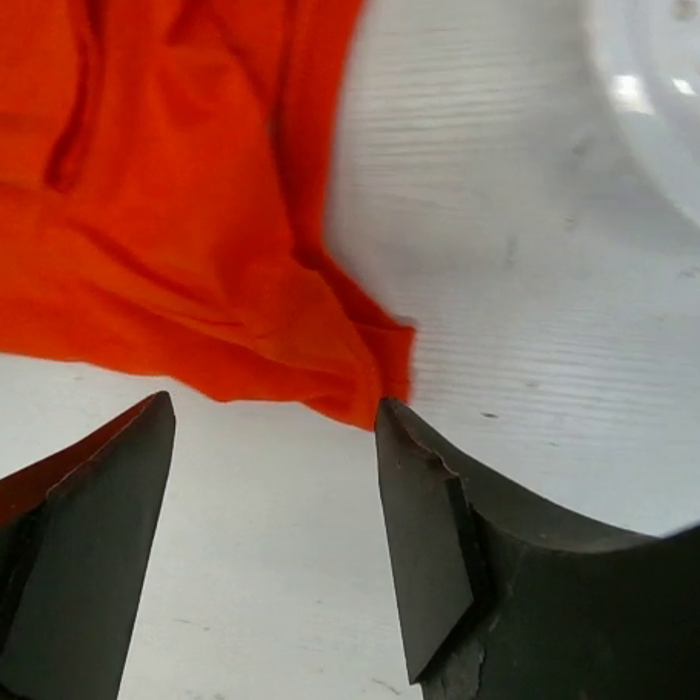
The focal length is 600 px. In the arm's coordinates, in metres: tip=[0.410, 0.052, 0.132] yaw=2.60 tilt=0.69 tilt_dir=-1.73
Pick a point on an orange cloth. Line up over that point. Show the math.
Orange cloth: pixel (68, 159)
Where the gripper would land: (355, 324)
Offset right in the image ≈ -0.131 m
Offset up in the image ≈ 0.063 m
Image right, in the arm's axes = (cos(yaw), sin(yaw)) = (cos(2.60), sin(2.60)) = (-0.857, 0.516)
Image up, in the arm's axes = (-sin(yaw), cos(yaw)) = (-0.516, -0.857)
Move = offset right * image right + offset up * image up = -0.131 * (-0.857, 0.516) + 0.063 * (-0.516, -0.857) = (0.080, -0.122) m
Target = tip + move = (0.410, 0.052) + (0.080, -0.122) = (0.490, -0.070) m
Length of the move = sqrt(0.080^2 + (-0.122)^2) = 0.146 m
Already lined up (within 0.02 m)? 0.146 >= 0.02, so no
